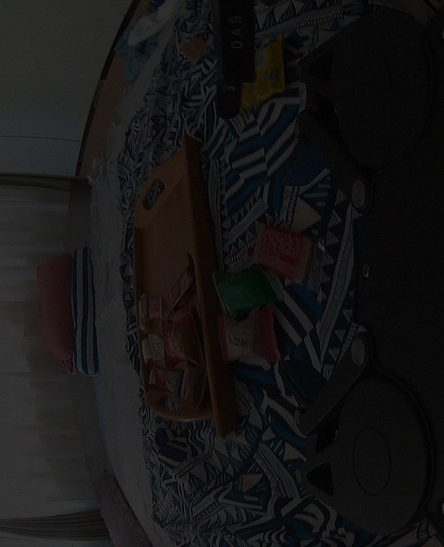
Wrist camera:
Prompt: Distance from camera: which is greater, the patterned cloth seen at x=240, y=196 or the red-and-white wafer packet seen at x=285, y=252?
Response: The patterned cloth.

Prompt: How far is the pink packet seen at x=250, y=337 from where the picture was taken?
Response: 219 millimeters.

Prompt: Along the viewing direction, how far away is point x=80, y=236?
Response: 1610 millimeters.

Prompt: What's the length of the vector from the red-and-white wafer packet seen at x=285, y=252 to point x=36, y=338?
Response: 1635 millimeters.

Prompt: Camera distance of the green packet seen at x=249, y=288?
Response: 226 millimeters.

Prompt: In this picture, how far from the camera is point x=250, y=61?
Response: 120 millimeters.

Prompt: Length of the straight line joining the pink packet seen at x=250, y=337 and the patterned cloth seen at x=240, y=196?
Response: 140 millimeters.

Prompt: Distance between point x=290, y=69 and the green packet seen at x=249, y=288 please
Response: 215 millimeters.

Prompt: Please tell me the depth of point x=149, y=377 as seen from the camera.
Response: 419 millimeters.

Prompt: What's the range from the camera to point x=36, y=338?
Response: 1290 millimeters.

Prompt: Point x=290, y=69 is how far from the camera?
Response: 197 millimeters.

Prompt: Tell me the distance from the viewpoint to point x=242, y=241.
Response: 259 millimeters.

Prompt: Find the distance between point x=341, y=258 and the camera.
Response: 168 millimeters.

